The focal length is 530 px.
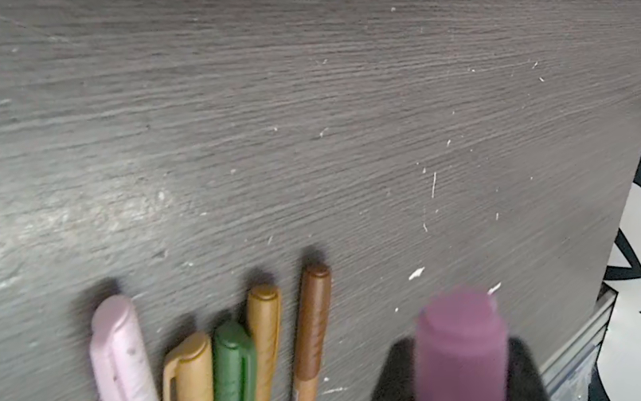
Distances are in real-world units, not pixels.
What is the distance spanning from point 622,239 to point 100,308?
65.3cm

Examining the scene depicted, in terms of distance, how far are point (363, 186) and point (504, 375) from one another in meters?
0.197

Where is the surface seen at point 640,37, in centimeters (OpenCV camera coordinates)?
(29.1, -13.4, 42.2)

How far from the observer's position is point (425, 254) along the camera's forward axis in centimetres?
33.9

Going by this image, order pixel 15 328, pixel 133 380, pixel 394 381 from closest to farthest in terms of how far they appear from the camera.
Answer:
pixel 394 381
pixel 15 328
pixel 133 380

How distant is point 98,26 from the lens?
169mm

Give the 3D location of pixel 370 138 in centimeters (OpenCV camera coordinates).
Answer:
(2.5, -2.8, 26.1)

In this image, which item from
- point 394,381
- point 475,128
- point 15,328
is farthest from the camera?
point 475,128

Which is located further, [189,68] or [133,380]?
[133,380]

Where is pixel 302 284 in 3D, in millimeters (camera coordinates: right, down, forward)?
(-5, 34, 272)

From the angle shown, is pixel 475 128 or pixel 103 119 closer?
pixel 103 119

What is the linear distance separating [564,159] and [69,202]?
1.182 ft

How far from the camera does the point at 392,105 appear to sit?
0.259 m

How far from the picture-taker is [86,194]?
0.193 m

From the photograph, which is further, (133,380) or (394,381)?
(133,380)

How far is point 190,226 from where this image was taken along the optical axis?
0.224 metres

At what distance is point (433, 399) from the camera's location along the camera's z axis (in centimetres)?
8.0

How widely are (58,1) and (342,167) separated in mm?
134

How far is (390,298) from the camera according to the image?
1.101 feet

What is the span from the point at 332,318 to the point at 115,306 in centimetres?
12.3

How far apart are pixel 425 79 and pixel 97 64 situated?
0.490ft

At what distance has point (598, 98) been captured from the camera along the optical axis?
0.415m

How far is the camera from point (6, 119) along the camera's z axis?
0.555 feet
